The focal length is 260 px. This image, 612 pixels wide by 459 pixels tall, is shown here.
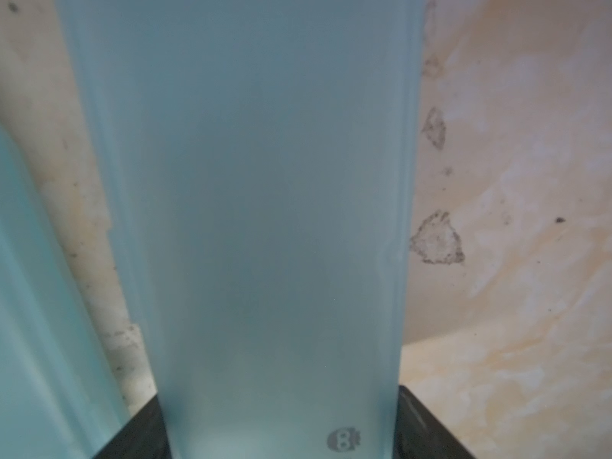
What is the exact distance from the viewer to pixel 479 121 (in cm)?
9.1

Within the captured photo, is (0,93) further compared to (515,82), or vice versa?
(515,82)

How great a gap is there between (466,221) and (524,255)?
31mm

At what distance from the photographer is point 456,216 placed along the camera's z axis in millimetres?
99

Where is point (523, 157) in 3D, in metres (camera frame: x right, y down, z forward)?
(0.074, -0.023, 0.097)

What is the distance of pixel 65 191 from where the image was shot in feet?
0.240

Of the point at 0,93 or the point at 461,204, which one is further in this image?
the point at 461,204

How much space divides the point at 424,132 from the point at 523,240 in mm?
59

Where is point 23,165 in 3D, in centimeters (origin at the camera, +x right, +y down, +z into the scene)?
(-8.3, -1.7, 6.9)

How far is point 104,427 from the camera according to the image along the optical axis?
86 mm

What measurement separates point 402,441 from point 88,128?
12.6cm

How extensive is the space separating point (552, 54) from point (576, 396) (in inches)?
6.08

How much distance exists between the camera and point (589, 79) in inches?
3.65

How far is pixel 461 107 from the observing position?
8.8 centimetres

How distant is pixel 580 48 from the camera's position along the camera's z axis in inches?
3.51

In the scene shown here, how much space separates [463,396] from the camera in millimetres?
128

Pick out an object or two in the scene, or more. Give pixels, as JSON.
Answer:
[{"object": "teal case", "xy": [258, 198]}]

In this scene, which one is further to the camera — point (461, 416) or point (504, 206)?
point (461, 416)
